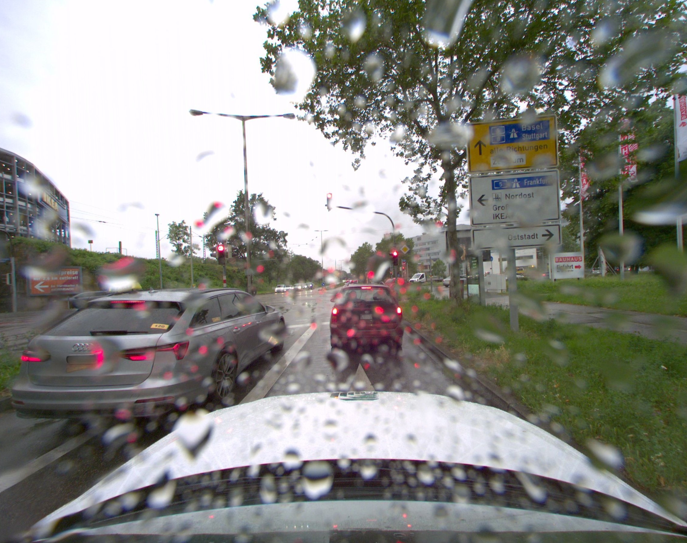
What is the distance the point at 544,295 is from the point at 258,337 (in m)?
15.3

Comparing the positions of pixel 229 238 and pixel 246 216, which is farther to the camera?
pixel 229 238

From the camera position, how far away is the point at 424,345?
22.9ft

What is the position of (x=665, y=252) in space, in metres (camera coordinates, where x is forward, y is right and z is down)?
(31.96, 36.11, -2.08)

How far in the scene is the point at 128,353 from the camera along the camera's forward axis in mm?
2897

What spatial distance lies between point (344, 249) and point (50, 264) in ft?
124

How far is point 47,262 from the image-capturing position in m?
30.0

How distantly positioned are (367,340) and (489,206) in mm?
4133

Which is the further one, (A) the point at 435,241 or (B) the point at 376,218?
(B) the point at 376,218

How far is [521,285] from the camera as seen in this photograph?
2137 cm

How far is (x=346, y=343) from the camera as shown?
608cm

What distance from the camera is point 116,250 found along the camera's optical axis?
40.6m

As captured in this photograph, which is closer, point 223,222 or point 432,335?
point 432,335

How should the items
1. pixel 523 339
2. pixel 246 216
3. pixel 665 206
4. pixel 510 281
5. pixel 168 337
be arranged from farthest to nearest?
pixel 665 206 > pixel 510 281 > pixel 246 216 > pixel 523 339 > pixel 168 337

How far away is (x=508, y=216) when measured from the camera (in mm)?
6661

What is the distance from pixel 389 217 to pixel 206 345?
48.2 ft

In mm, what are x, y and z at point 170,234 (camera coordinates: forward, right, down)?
(45544, -26221, -5484)

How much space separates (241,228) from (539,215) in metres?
60.0

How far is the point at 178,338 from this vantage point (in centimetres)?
313

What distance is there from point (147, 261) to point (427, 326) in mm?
49463

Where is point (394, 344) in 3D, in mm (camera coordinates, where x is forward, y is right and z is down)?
(6037, 1083, 1499)

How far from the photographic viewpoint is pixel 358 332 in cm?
607

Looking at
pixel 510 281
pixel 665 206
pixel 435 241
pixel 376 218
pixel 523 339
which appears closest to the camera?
pixel 523 339
